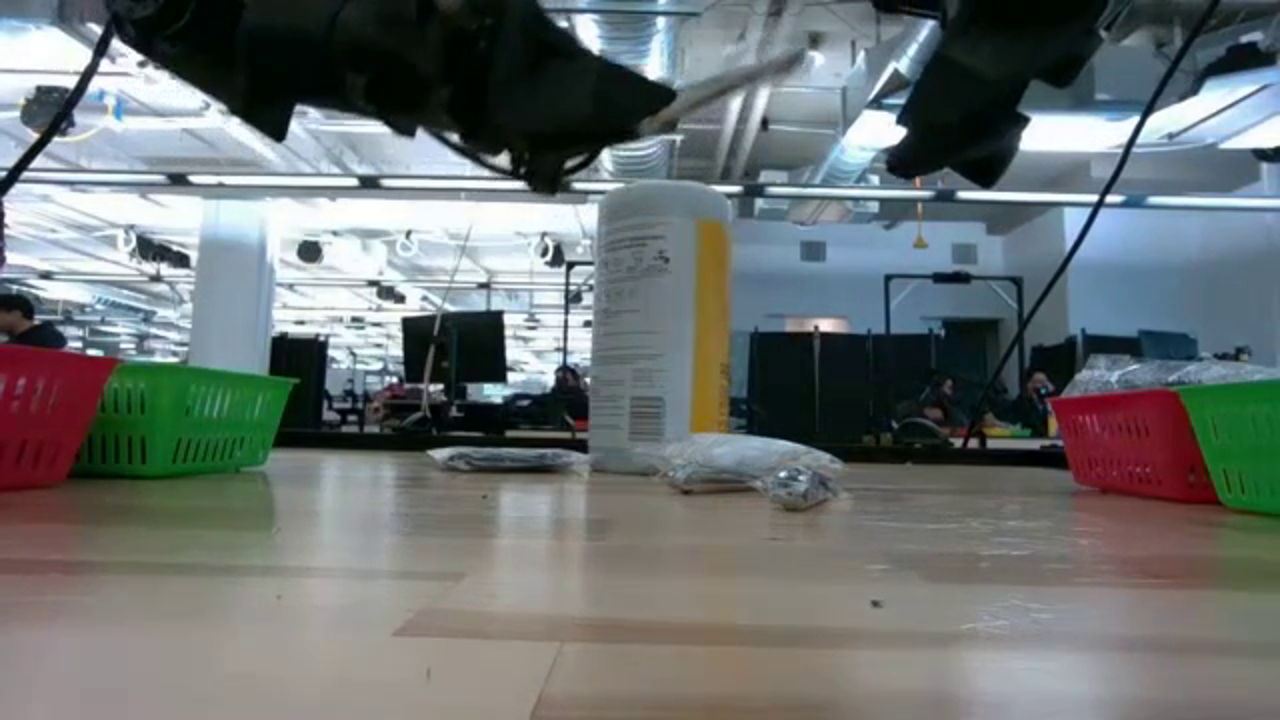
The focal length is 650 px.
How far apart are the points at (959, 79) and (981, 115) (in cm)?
5.1
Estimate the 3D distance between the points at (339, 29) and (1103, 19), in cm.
33.6
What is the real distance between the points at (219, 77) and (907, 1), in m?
0.36
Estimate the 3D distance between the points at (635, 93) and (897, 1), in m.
0.16
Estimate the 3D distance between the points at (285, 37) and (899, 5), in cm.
30.4
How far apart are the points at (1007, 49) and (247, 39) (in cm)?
33.4
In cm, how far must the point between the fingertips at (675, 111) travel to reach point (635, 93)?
2.1
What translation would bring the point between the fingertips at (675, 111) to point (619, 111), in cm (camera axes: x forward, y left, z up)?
-1.1, 2.5, -0.4
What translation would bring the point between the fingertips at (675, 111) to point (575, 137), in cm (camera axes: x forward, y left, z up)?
1.6, 4.7, -0.7
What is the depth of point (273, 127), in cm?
33.1
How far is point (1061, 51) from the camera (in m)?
0.27
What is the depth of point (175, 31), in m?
0.31
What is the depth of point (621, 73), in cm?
28.7
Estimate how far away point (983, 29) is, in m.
0.27
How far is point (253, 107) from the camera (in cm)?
31.6
